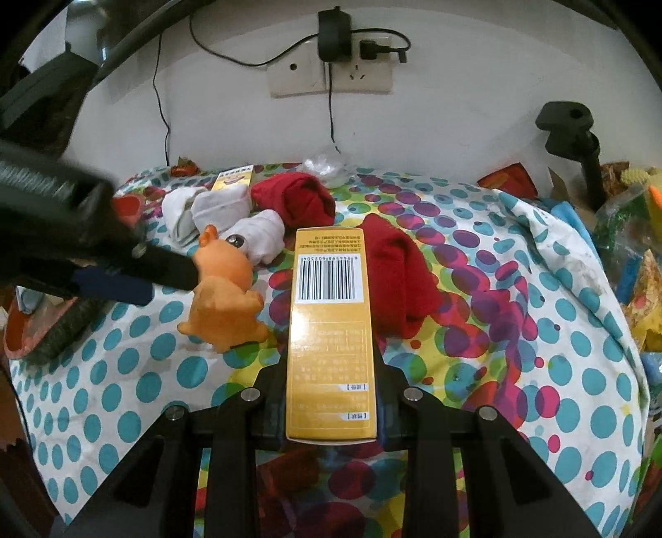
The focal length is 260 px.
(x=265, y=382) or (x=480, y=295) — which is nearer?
(x=265, y=382)

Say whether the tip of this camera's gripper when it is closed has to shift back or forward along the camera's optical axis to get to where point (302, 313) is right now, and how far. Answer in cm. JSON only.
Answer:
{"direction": "back", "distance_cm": 3.8}

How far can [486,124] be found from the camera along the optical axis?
239 mm

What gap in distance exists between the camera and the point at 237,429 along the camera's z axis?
61 mm

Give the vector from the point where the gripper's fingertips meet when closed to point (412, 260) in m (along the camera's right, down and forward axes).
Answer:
(0.043, -0.047, 0.002)

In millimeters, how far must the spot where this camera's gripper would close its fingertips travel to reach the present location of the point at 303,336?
47

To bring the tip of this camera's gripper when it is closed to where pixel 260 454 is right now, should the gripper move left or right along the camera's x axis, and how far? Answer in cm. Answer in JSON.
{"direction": "left", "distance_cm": 3.7}

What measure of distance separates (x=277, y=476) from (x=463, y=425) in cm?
9.2

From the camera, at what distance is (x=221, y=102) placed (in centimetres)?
31.7

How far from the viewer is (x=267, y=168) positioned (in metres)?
0.368

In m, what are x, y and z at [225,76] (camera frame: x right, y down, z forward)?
(-0.167, -0.323, 0.281)

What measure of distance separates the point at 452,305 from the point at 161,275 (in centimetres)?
17.8

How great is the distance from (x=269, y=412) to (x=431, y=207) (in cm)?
26.0

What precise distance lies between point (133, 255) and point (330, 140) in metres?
0.326

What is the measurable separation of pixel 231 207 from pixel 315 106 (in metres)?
0.205

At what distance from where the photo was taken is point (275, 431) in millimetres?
66

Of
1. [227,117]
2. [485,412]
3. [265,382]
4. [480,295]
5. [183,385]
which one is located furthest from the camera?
[227,117]

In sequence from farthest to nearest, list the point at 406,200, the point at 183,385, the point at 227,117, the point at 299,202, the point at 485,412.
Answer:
the point at 227,117, the point at 406,200, the point at 299,202, the point at 183,385, the point at 485,412

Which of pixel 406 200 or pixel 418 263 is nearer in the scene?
pixel 418 263

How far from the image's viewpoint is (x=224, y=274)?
0.470ft

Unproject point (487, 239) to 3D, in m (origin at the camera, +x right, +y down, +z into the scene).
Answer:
(0.155, -0.040, 0.215)

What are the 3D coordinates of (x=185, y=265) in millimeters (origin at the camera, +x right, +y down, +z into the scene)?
(-70, -7, 108)

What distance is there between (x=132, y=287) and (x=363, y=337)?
145 mm

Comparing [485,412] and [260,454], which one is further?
[260,454]

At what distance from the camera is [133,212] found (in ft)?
1.046

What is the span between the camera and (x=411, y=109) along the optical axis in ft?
0.865

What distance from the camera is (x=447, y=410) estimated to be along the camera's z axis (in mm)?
71
